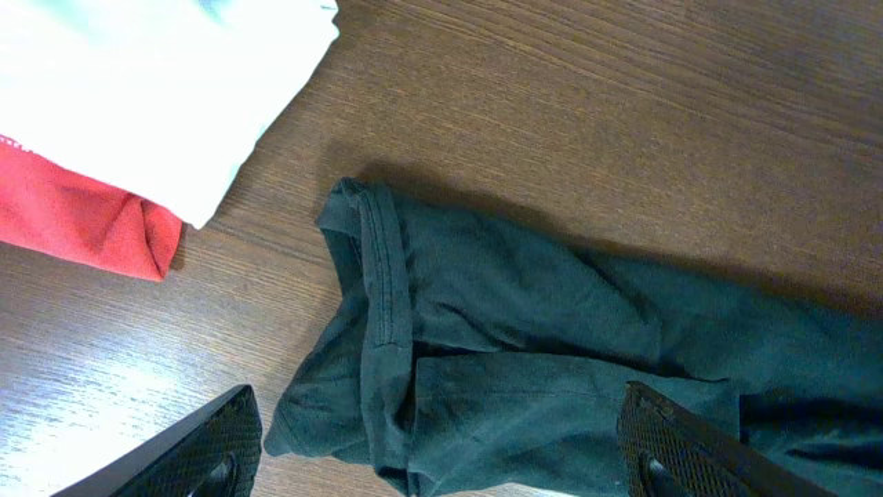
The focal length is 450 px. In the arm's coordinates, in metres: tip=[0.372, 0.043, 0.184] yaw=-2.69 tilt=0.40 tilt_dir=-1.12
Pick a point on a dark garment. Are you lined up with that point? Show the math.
Dark garment: at (491, 336)
Going straight down, the gripper lands at: (441, 291)
Offset right in the picture ≈ 0.030 m
Offset up in the picture ≈ -0.027 m
Picture right, in the arm's axes = (cos(yaw), sin(yaw)) = (cos(-2.69), sin(-2.69)) = (-0.900, -0.436)
Picture up, in the arm's axes = (-sin(yaw), cos(yaw)) = (0.436, -0.900)
Move = offset right × picture right + offset up × picture up = 0.030 × (-0.900, -0.436) + (-0.027) × (0.436, -0.900) = (-0.039, 0.011) m
New position = tip + move = (0.372, 0.043) + (-0.039, 0.011) = (0.333, 0.054) m
Length of the move = √((-0.039)² + 0.011²) = 0.041 m
Lined up (within 0.02 m)? 0.041 ≥ 0.02, so no
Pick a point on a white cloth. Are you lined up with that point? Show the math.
White cloth: at (148, 83)
Going straight down, the gripper lands at: (441, 291)
Offset right in the picture ≈ -0.144 m
Offset up in the picture ≈ 0.106 m
Picture right, in the arm's axes = (cos(yaw), sin(yaw)) = (cos(-2.69), sin(-2.69)) = (-0.900, -0.436)
Picture up, in the arm's axes = (-sin(yaw), cos(yaw)) = (0.436, -0.900)
Move = offset right × picture right + offset up × picture up = -0.144 × (-0.900, -0.436) + 0.106 × (0.436, -0.900) = (0.176, -0.033) m
New position = tip + move = (0.372, 0.043) + (0.176, -0.033) = (0.548, 0.010) m
Length of the move = √(0.176² + (-0.033)²) = 0.179 m
Lined up (within 0.02 m)? 0.179 ≥ 0.02, so no
